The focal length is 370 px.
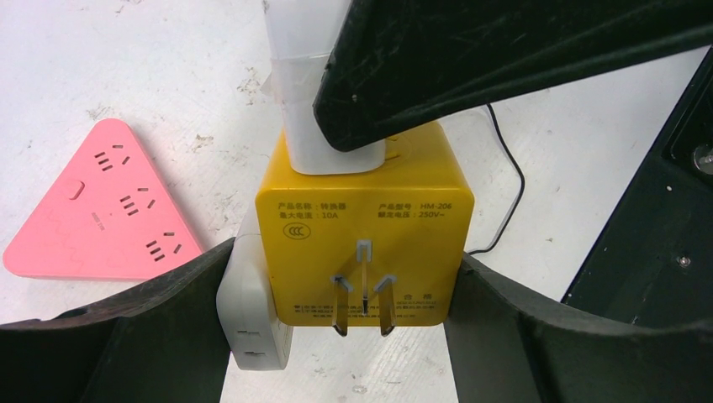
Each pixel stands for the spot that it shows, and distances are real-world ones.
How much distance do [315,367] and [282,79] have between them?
0.913 ft

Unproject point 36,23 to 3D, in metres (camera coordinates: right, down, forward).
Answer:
(-0.292, -0.168, 0.331)

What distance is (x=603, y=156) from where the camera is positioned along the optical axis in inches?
14.05

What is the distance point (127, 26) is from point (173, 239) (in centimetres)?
21.6

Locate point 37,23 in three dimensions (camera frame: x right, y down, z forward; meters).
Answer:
(-0.292, -0.168, 0.331)

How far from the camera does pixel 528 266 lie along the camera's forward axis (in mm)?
334

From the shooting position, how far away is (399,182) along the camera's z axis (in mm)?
95

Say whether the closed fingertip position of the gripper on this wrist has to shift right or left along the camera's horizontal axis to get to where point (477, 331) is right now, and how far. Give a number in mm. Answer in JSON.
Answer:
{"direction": "right", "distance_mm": 39}

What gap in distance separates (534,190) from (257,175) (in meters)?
0.26

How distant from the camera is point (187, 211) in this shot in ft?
1.04

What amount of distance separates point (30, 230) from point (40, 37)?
0.633 feet

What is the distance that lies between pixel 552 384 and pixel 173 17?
0.41 meters

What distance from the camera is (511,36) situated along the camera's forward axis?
6.7cm

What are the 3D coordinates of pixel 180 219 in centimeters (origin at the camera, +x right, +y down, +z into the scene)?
(-13.8, 1.1, 28.7)

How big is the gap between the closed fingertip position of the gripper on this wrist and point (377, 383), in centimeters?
21.0

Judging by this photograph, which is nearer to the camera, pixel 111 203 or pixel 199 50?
pixel 111 203

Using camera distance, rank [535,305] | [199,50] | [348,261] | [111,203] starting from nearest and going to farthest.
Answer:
[535,305]
[348,261]
[111,203]
[199,50]

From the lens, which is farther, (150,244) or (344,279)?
(150,244)

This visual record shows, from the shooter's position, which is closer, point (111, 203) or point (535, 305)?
point (535, 305)

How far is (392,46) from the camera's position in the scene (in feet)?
0.23

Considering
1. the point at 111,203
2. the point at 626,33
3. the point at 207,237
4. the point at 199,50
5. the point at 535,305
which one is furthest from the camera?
the point at 199,50

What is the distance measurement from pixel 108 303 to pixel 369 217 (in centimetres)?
6.5

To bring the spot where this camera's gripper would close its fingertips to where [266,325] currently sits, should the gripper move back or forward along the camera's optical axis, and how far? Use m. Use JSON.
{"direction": "back", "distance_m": 0.035}

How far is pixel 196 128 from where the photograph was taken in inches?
12.94

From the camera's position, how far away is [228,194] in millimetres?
322

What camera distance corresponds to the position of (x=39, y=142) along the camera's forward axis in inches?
12.42

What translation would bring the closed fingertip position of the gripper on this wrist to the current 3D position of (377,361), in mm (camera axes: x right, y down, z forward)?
(25, 117, 162)
